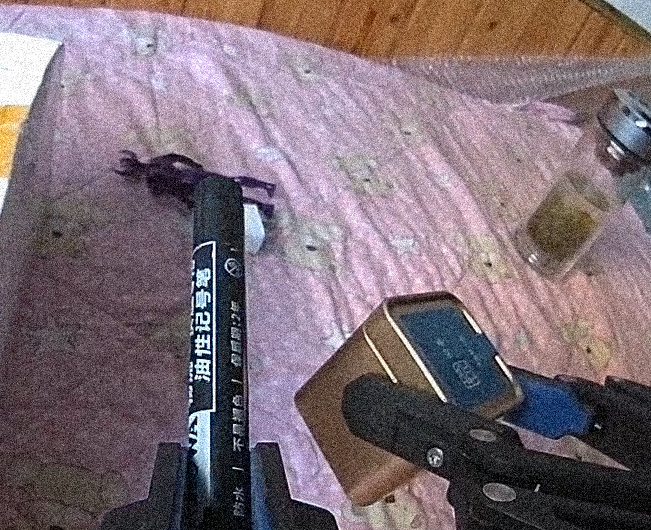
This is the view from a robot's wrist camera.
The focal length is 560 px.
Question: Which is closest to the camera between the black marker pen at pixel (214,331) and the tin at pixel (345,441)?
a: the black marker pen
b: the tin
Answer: a

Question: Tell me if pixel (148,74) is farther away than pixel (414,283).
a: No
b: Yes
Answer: b

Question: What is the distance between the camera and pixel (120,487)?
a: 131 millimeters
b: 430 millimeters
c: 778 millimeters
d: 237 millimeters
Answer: d

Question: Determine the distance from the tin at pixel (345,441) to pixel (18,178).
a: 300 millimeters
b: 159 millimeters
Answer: b

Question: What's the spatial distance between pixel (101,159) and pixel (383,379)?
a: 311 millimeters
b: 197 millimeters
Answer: a

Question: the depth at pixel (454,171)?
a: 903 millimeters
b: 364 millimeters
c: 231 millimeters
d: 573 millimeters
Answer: d

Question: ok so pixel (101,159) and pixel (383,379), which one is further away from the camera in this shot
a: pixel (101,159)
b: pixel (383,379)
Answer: a

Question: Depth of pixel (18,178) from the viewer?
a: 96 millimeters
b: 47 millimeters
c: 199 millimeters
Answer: c

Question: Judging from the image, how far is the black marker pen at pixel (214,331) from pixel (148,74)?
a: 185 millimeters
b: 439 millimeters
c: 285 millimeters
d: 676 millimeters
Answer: b

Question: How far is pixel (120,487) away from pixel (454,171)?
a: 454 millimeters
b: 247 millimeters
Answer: a

